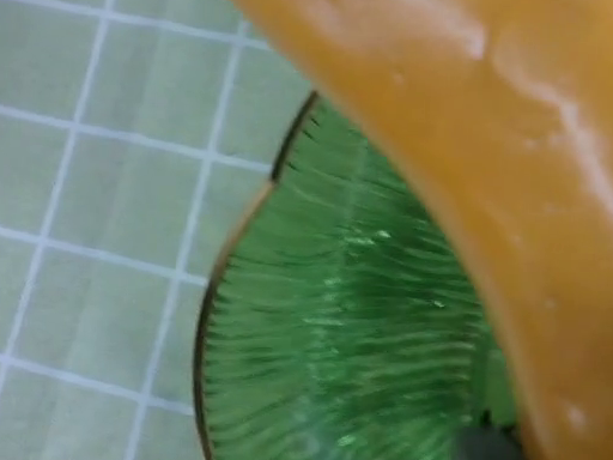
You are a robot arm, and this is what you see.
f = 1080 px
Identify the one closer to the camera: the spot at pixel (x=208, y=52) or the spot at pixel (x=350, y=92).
The spot at pixel (x=350, y=92).
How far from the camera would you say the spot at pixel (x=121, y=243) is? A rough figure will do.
35 cm.
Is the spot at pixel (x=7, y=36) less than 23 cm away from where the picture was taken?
No.
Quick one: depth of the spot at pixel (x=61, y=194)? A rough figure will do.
36 cm.
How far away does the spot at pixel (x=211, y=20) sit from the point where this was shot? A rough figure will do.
36 cm.
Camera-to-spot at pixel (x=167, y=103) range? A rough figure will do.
35 cm.
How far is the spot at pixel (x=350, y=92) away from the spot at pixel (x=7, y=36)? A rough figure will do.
31 cm.
